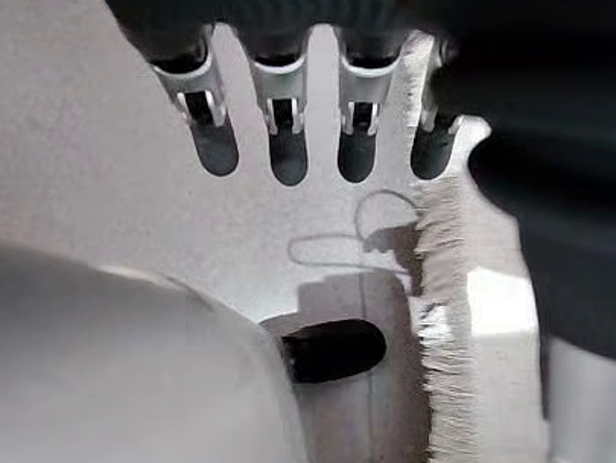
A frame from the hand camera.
distance camera the surface at (520, 130)
Report lengths in millimetres. Roughly is fine. Answer: 73
Tell me the distance from the viewpoint to the surface at (98, 411). Report lengths in millimetres. Roughly is fine. Answer: 147
depth from camera for the surface at (20, 207)
Report lengths in millimetres. Roughly is fine. Answer: 719
I need to know which of the surface at (457, 460) and the surface at (169, 162) is farther from the camera. Answer: surface at (169, 162)
Is the separation between the surface at (542, 378) and the camera under 200 mm? Answer: Yes
